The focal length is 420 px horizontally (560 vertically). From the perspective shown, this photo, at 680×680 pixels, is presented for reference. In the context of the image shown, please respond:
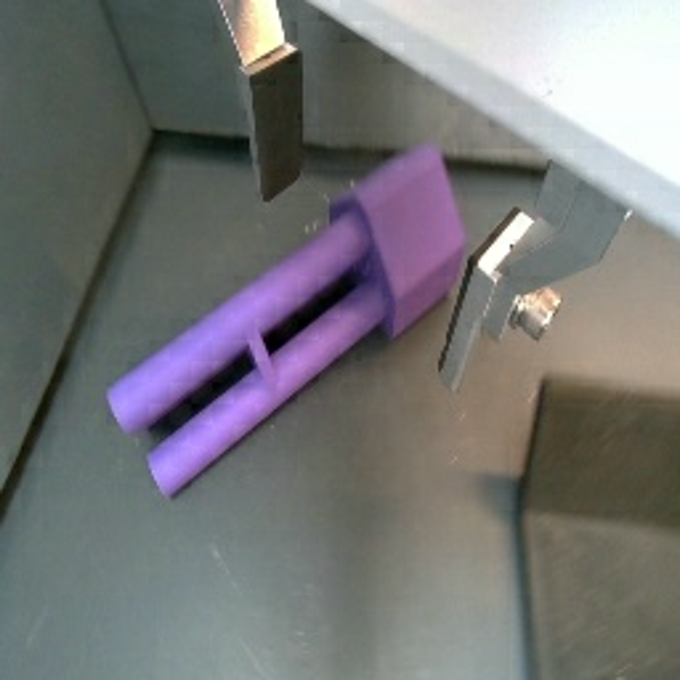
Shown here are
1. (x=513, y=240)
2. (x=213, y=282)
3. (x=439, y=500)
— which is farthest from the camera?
(x=213, y=282)

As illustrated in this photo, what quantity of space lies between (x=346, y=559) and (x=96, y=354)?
0.137 meters

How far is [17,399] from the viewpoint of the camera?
0.172m

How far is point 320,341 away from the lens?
0.178 metres

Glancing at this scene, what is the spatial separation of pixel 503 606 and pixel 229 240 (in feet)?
0.594

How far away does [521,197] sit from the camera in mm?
238

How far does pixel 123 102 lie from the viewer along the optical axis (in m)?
0.237

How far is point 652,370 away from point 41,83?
1.026 feet

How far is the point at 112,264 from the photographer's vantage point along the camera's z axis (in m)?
0.220

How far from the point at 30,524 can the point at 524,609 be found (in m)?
0.194

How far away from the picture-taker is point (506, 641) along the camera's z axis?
0.148 metres

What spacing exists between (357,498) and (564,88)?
135mm

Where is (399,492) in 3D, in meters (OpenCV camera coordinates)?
(0.028, 0.046, 0.170)

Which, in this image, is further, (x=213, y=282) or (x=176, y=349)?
(x=213, y=282)

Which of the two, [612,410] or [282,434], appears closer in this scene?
[612,410]

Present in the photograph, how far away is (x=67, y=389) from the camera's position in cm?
19.0

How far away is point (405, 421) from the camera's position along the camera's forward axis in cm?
18.3

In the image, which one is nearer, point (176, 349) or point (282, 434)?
point (176, 349)

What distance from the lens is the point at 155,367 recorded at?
15.0 cm

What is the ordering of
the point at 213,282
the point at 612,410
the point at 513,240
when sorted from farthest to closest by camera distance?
the point at 213,282 → the point at 612,410 → the point at 513,240

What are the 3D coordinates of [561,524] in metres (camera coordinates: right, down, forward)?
(0.088, 0.052, 0.158)

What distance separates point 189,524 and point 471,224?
0.595ft

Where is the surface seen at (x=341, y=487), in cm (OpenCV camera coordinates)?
(0.4, 4.5, 17.1)
